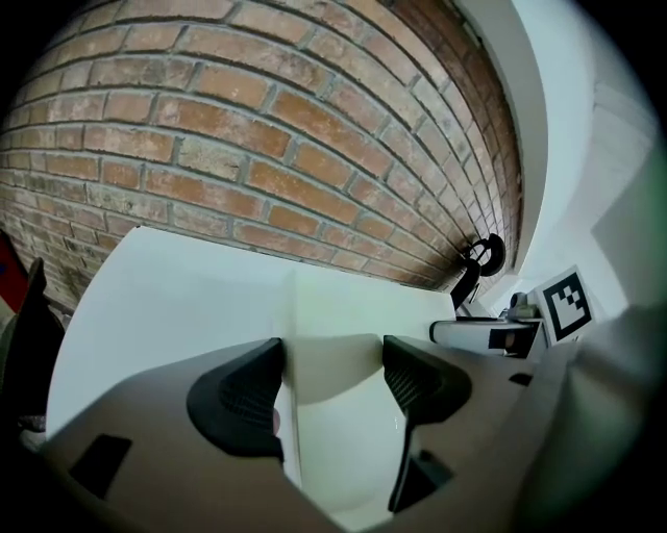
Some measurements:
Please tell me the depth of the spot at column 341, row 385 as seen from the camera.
2.9 inches.
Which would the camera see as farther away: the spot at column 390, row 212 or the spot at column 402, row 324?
The spot at column 390, row 212.
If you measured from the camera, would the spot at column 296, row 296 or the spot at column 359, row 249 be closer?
The spot at column 296, row 296.
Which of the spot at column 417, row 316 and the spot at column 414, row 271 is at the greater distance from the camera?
The spot at column 414, row 271.
